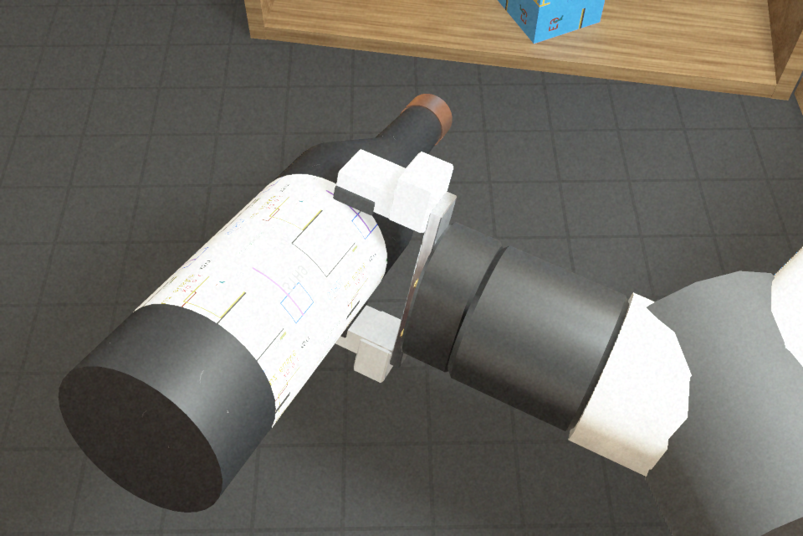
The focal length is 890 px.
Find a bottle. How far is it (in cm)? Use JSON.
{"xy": [240, 326], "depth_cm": 35.3}
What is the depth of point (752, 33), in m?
0.757
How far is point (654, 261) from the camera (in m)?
0.635
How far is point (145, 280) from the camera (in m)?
0.625
